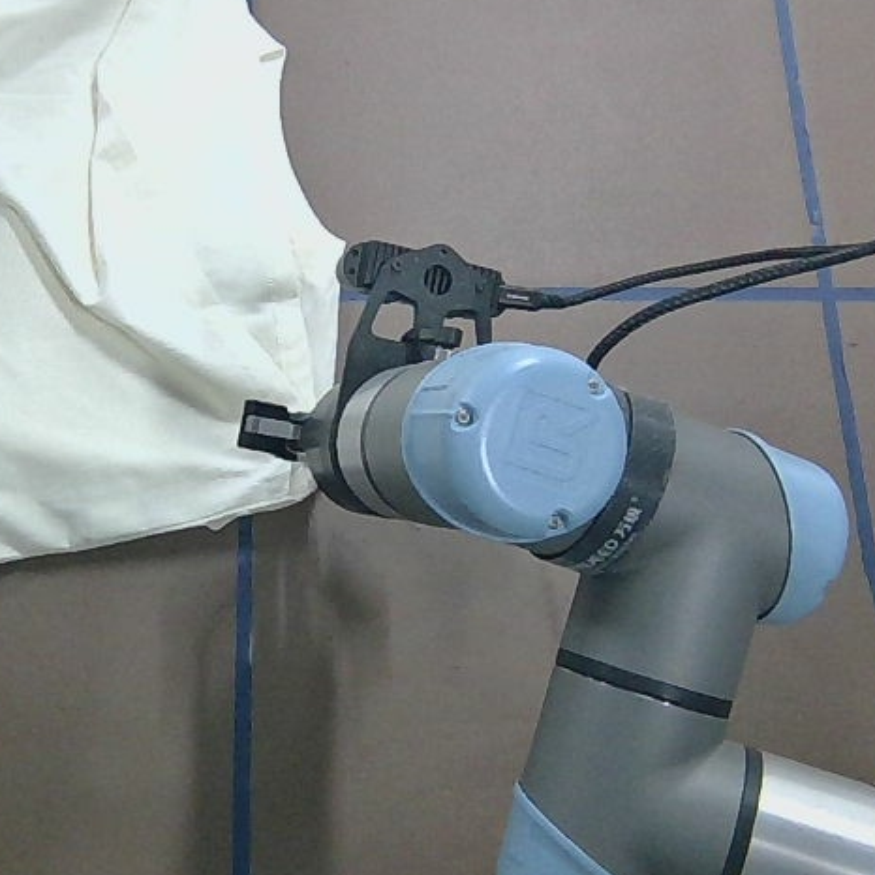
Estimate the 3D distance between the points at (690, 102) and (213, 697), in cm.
55.4
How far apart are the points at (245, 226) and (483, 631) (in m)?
0.32
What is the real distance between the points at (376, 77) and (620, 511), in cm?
54.1
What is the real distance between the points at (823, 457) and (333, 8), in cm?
47.7
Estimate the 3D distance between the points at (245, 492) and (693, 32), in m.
0.50
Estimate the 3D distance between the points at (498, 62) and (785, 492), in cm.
52.9
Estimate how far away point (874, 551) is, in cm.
83.7
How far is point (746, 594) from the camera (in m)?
0.54
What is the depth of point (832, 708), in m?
0.80
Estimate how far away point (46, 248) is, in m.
0.89
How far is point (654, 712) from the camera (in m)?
0.53
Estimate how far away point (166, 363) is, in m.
0.87
